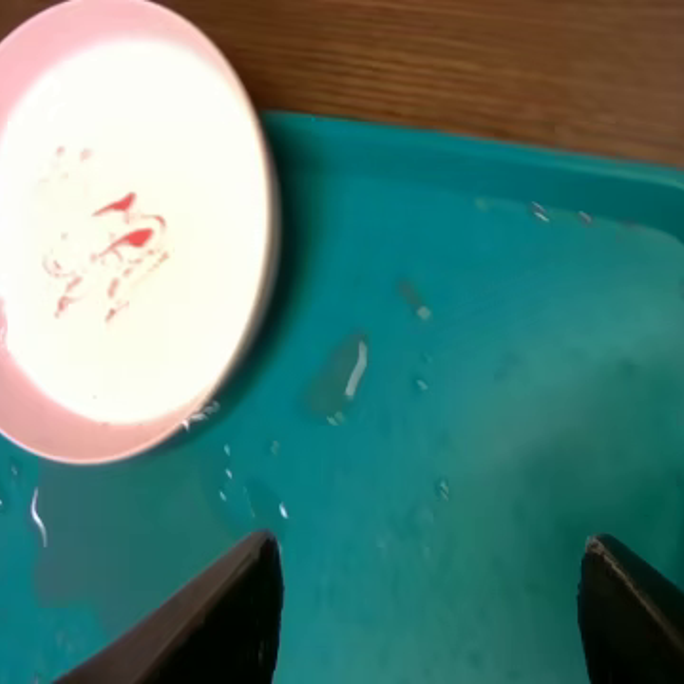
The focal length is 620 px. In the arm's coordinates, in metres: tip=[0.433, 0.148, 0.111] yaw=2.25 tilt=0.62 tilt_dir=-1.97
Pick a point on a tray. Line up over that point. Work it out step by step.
Tray: at (548, 398)
Going straight down, the gripper lands at: (538, 481)
Offset right in the picture ≈ 0.004 m
Offset up in the picture ≈ 0.027 m
Picture right, in the arm's axes = (cos(yaw), sin(yaw)) = (cos(2.25), sin(2.25)) = (-0.628, 0.778)
Picture up, in the arm's axes = (-sin(yaw), cos(yaw)) = (-0.778, -0.628)
Move = offset right × picture right + offset up × picture up = 0.004 × (-0.628, 0.778) + 0.027 × (-0.778, -0.628) = (-0.024, -0.014) m
New position = tip + move = (0.433, 0.148) + (-0.024, -0.014) = (0.409, 0.134) m
Distance to move = √((-0.024)² + (-0.014)²) = 0.028 m
Already lined up (within 0.02 m)? 0.028 ≥ 0.02, so no
